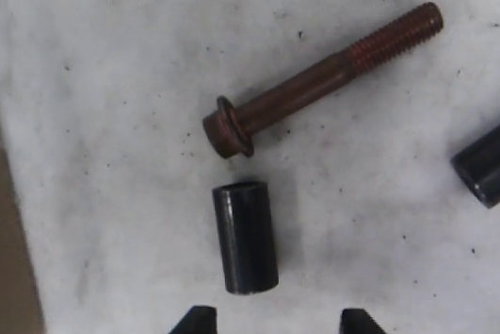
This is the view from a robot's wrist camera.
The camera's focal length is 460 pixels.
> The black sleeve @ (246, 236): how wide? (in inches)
Approximately 0.7 in.
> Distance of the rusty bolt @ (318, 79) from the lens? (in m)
Roughly 0.136 m from the viewpoint.
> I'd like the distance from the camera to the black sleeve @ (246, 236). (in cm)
Approximately 14.3 cm.
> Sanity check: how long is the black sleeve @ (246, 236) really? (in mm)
34 mm.
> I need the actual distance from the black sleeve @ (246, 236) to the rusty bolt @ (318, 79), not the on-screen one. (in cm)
Straight line: 5.1 cm.
